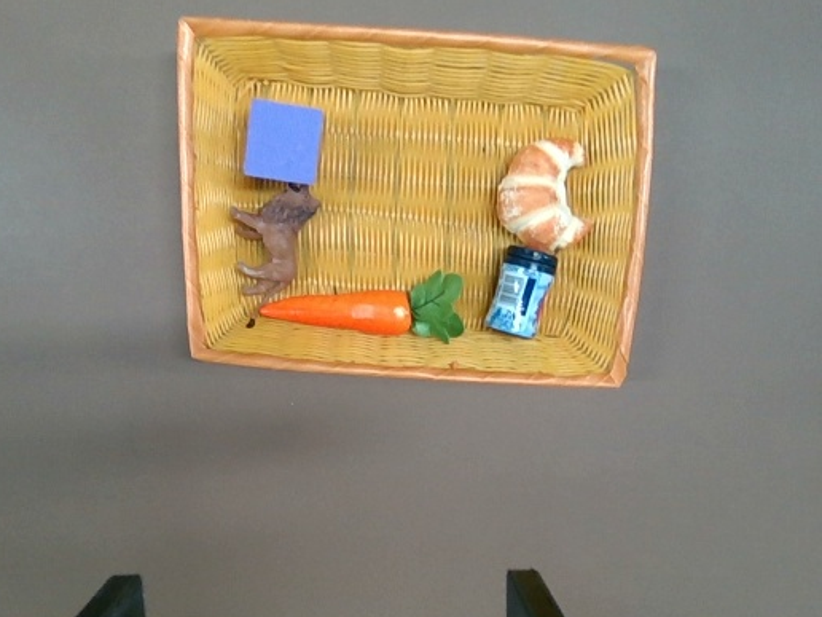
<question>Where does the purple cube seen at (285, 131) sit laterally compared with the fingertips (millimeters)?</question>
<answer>54 millimeters to the left</answer>
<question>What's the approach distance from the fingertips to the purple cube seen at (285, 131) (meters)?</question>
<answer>0.368 meters</answer>
